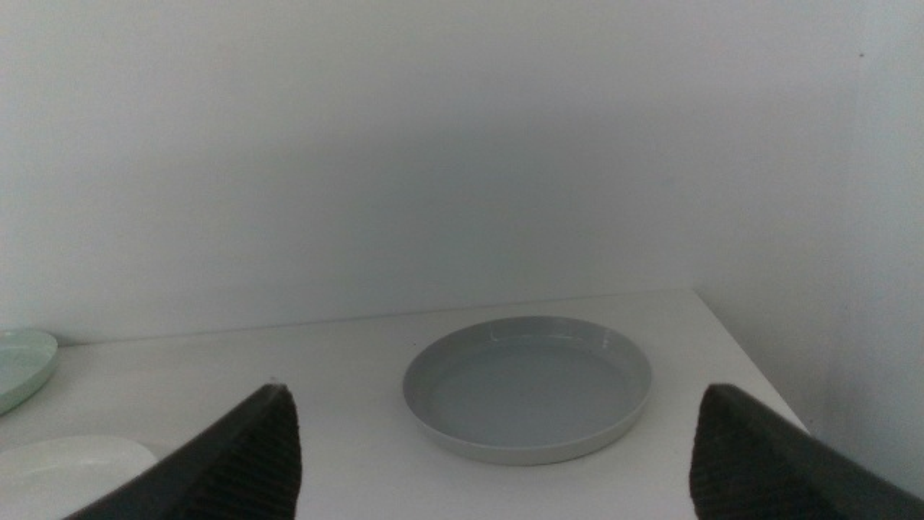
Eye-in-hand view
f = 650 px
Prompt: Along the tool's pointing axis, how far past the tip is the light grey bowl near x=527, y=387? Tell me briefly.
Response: Around 342 mm to go.

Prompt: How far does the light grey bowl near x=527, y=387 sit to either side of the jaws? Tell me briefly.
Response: Roughly 45 mm to the right.

